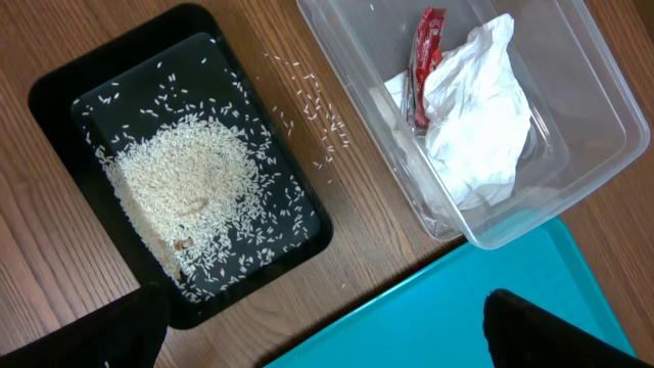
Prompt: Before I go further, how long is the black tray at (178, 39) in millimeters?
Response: 286

